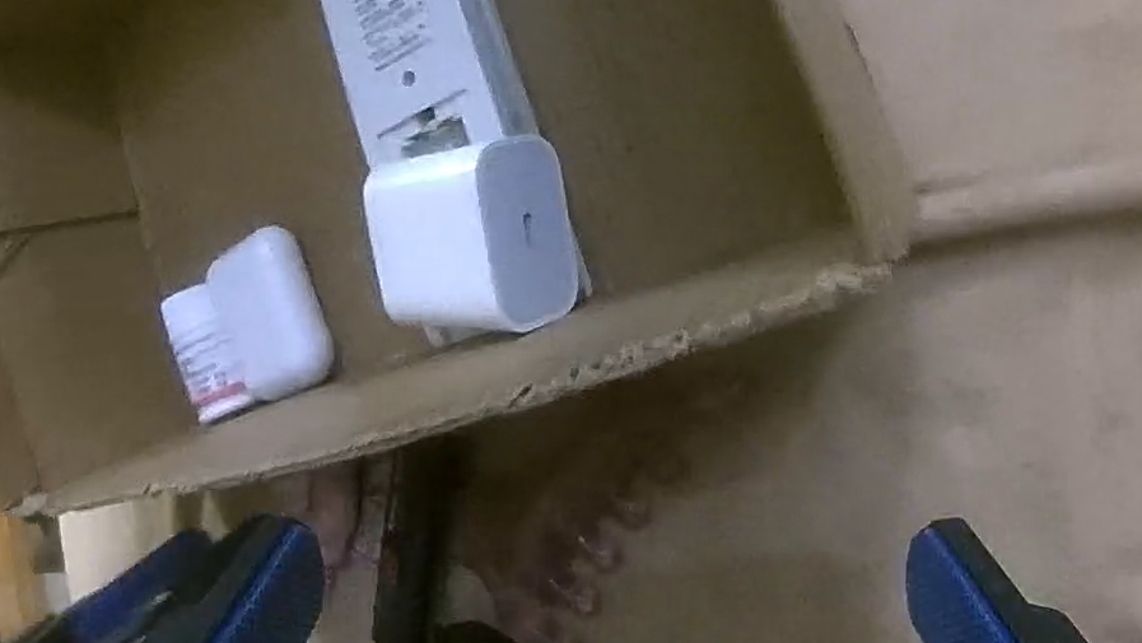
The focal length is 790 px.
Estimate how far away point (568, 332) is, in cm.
15.2
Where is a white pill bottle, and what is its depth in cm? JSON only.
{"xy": [200, 355], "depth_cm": 25.0}
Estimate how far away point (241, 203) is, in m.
0.26
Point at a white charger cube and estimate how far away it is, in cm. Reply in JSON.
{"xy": [474, 247], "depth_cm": 16.5}
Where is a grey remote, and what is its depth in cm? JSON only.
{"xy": [410, 31], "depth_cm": 19.4}
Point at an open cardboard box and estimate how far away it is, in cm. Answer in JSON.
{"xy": [499, 387], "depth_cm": 12.0}
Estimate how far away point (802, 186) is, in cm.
17.5
